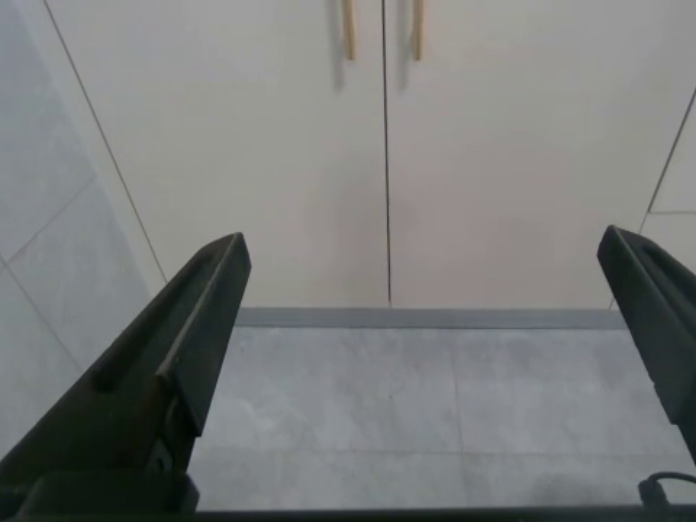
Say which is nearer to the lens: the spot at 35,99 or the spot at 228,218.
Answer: The spot at 35,99.
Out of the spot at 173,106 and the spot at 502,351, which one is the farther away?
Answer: The spot at 502,351.
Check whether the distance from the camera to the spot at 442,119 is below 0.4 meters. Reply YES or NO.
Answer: NO.
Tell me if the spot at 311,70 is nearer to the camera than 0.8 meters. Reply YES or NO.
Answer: YES.
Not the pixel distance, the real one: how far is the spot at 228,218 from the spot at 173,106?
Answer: 0.188 meters.
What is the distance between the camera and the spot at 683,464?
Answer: 0.728 meters.
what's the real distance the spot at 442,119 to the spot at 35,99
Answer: 0.508 meters.
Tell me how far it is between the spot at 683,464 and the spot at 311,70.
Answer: 0.854 meters.
